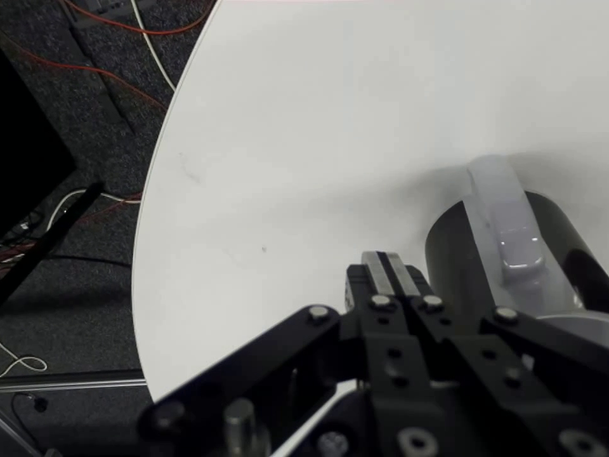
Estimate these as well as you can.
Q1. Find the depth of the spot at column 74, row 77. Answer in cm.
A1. 105.6 centimeters from the camera.

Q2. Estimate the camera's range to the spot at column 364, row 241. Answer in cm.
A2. 30.6 centimeters, roughly.

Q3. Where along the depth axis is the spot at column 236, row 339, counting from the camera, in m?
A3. Roughly 0.387 meters from the viewpoint.

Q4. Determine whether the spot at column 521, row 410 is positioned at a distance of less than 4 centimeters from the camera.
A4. No.

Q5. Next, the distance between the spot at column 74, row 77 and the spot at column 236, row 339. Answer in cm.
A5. Close to 92.6 centimeters.

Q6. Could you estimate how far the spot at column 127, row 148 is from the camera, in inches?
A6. 45.1 inches from the camera.

